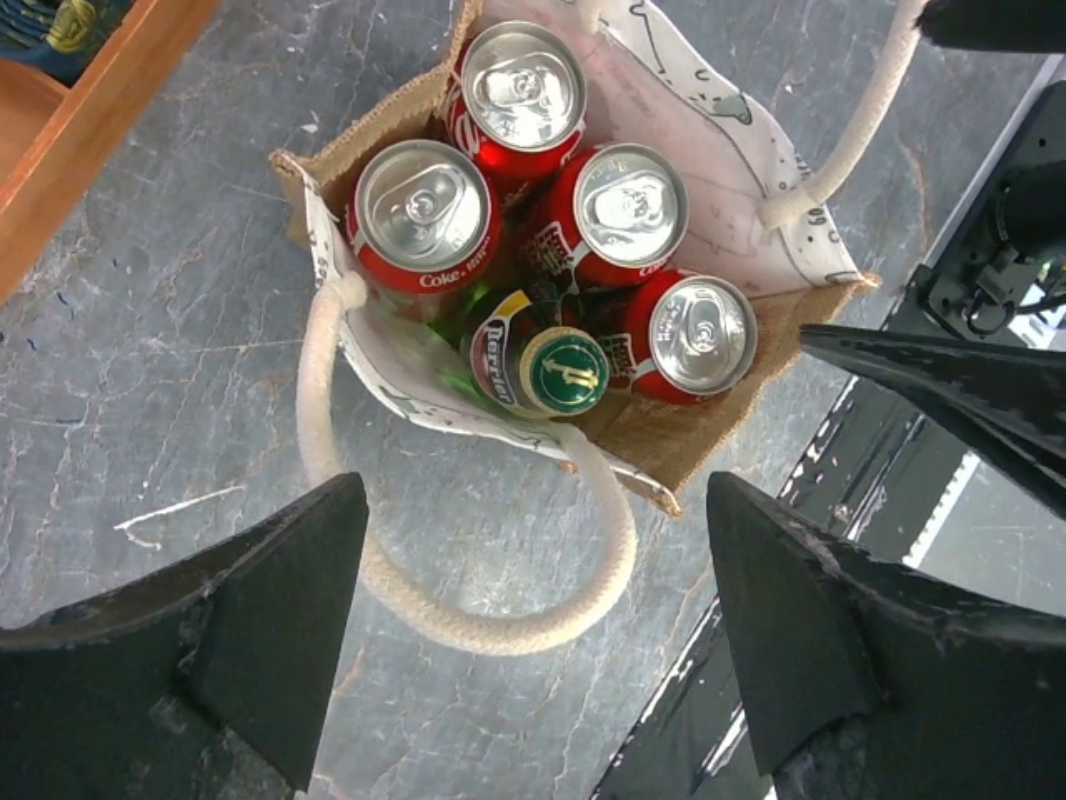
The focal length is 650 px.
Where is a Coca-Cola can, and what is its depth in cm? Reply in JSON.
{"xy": [423, 212], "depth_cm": 26.0}
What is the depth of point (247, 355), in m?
0.36
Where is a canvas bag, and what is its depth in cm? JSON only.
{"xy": [763, 234], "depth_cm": 29.4}
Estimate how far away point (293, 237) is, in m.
0.36
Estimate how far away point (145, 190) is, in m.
0.34
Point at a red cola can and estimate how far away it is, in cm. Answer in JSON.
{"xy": [517, 100], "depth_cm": 26.6}
